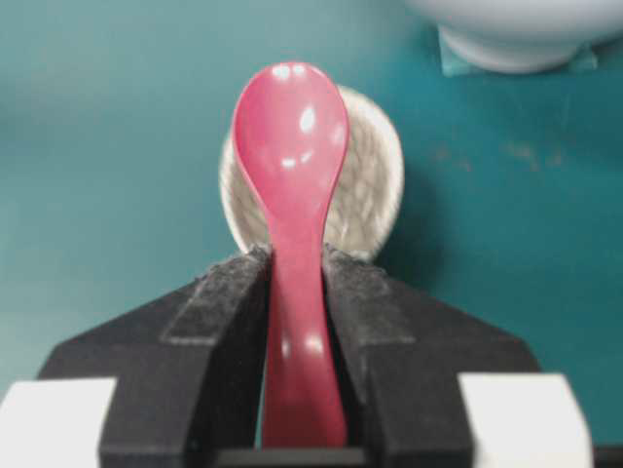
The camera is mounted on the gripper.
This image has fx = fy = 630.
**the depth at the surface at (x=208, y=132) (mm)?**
267 millimeters from the camera.

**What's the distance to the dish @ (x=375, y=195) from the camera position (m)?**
Around 0.22 meters.

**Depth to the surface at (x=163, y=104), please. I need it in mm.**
Estimated at 279 millimeters.

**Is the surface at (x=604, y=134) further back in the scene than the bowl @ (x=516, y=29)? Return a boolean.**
True

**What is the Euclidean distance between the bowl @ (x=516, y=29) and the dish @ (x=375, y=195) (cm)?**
My estimate is 7 centimeters.

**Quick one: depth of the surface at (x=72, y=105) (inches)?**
I'd say 11 inches.

